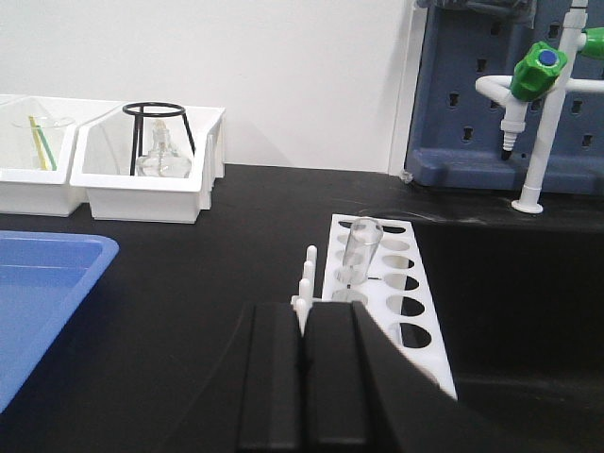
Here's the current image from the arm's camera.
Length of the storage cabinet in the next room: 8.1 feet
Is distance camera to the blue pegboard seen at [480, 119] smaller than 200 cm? yes
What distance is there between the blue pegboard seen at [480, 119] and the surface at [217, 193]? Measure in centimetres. 44.8 cm
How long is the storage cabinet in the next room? The storage cabinet in the next room is 8.1 feet long.
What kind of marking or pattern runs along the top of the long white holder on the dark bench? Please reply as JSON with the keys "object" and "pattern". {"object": "long white holder", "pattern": "rows of round holes"}
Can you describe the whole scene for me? A dark gripper reaches in from the bottom over a black bench, where a white holder with round holes has a clear container in it. A blue tray sits at the left, and white bins holding a few items stand at the back. Behind them are a white wall, a dark blue panel with slots, and white pipework with green knobs.
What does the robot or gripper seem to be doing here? It seems to be handling a slim white item at the holed rack on a lab bench.
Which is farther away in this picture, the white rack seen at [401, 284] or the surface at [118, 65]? the surface at [118, 65]
